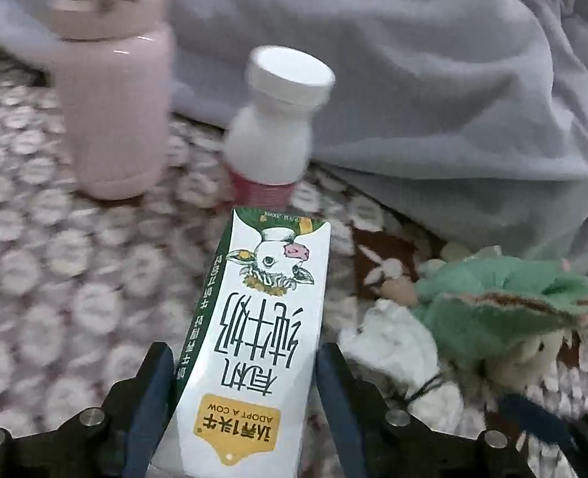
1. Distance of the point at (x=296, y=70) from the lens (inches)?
Estimated at 5.9 in.
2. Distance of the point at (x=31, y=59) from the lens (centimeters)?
The depth is 22.5 cm.
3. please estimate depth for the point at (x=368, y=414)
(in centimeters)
Estimated at 7.5 cm.
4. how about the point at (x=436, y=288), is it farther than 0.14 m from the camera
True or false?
true
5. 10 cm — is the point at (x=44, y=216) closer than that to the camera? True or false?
false
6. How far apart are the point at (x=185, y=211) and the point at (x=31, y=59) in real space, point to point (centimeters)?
23.4 cm or so.
